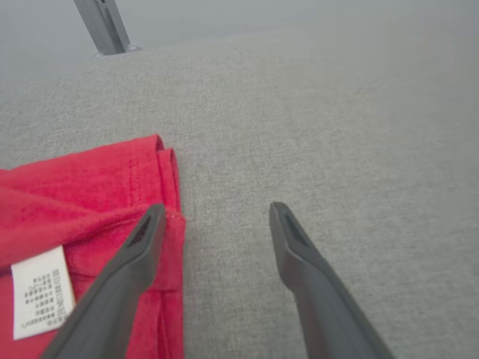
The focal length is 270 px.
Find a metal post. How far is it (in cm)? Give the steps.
Position in the image: (96, 12)
Endpoints: (82, 20), (116, 5)
Size in pixels = √((116 - 82)² + (20 - 5)²) = 37 px
Real size ≈ 7.4 cm
Depth = focal length × real size / size in pixels = 270 × 7.4 / 37 = 54.0 cm
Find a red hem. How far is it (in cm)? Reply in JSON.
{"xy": [6, 204], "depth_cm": 12.5}
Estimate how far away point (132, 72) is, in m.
0.250
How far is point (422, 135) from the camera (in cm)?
16.0
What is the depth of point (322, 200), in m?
0.138
